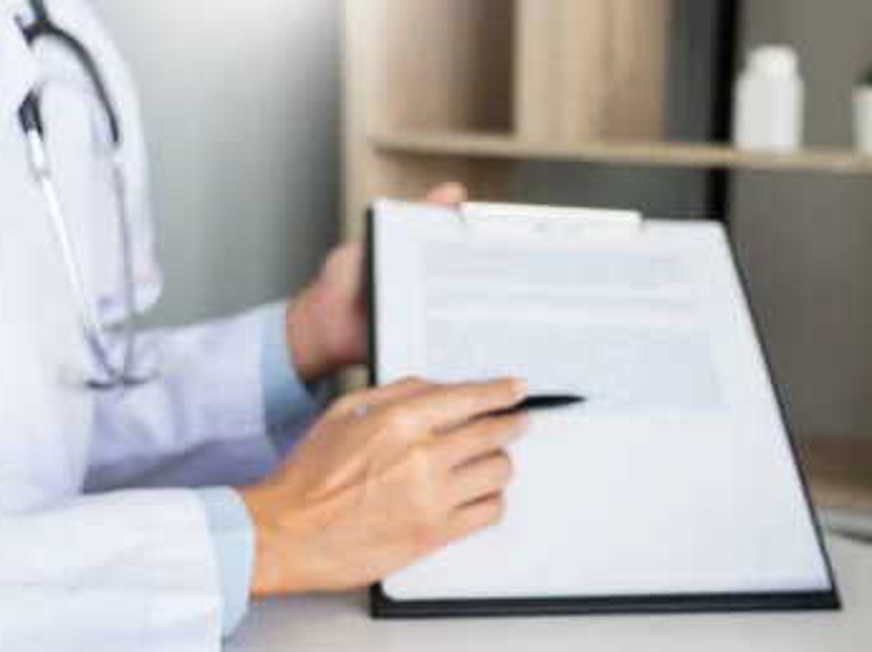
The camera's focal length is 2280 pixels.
Input: how far away is the black clipboard at (x=595, y=602) from the light blue shirt cuff at (x=231, y=552)
Answer in a sentence.
Output: They're about 16.8 centimeters apart.
Input: Ignore everything else; how wide is the document on clipboard at (x=635, y=430)? Tell me briefly.
Output: Somewhere near 22.9 centimeters.
Input: Planning a pinch grasp: is the black clipboard at (x=595, y=602) narrower than the 10 centimeters finger gap?
Output: No
